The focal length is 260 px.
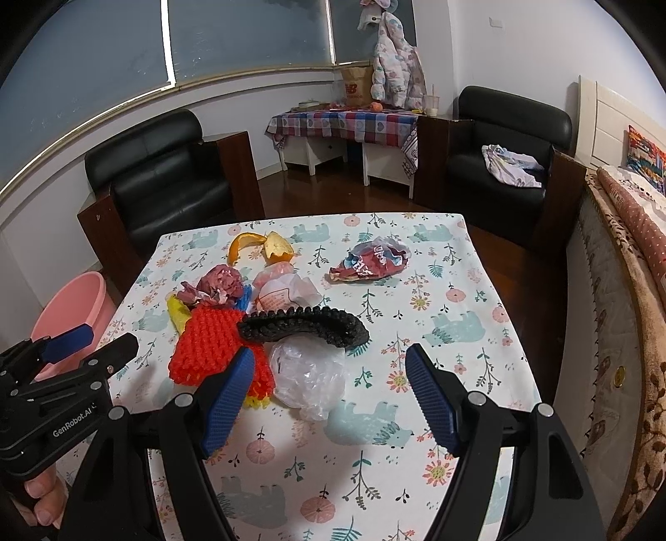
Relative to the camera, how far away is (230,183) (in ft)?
3.69

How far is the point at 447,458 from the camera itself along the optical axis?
0.457 feet

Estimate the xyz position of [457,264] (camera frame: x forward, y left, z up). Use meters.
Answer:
(0.290, -0.156, 0.023)

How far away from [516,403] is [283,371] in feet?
0.63

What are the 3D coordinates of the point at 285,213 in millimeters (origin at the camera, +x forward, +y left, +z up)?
(1484, 275, 414)

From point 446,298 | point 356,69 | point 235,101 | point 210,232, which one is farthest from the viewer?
point 235,101

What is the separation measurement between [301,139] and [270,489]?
2.08m

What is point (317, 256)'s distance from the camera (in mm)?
327

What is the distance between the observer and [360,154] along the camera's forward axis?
2055 millimetres

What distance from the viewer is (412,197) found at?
147.5 centimetres

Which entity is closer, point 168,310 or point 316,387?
point 316,387

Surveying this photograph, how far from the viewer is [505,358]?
18.7 centimetres

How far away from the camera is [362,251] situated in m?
0.28

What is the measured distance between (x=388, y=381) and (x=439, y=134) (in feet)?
4.22

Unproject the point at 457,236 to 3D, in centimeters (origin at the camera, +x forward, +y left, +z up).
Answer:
(32.7, -17.8, 6.6)

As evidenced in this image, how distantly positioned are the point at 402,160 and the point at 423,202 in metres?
0.28

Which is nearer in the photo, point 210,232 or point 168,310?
point 168,310

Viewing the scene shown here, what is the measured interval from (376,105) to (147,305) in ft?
5.32

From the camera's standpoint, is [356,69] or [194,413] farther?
[356,69]

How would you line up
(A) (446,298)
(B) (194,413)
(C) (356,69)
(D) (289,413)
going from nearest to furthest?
(B) (194,413)
(D) (289,413)
(A) (446,298)
(C) (356,69)

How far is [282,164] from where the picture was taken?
210.7 cm

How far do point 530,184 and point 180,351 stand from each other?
1.32 metres

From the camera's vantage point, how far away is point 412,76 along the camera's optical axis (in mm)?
1299
